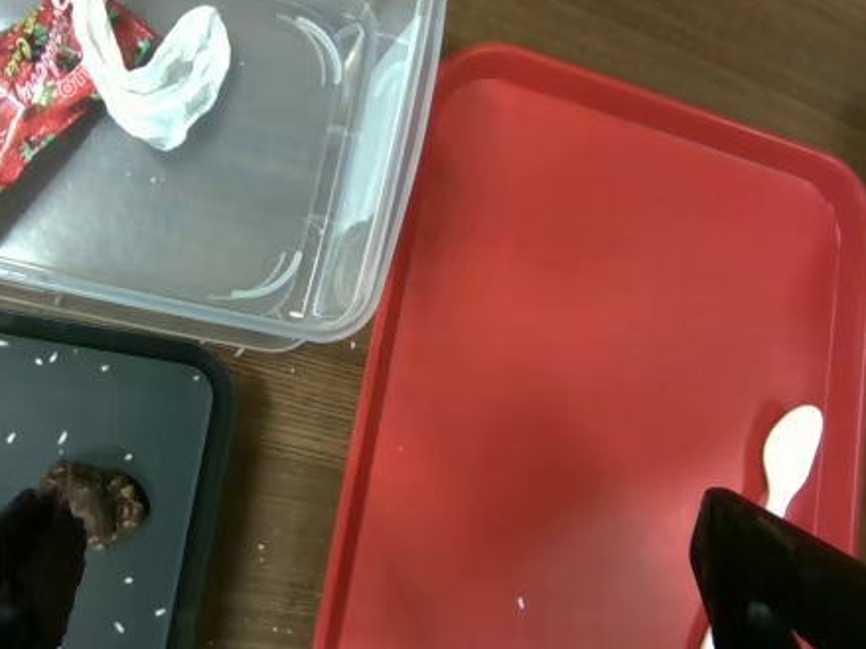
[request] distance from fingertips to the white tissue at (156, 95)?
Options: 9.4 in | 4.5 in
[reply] 9.4 in
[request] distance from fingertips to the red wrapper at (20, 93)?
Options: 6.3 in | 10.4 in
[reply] 10.4 in
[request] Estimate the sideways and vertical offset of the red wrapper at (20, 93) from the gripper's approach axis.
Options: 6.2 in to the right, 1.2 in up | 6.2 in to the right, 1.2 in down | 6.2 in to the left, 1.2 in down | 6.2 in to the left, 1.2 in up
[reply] 6.2 in to the left, 1.2 in up
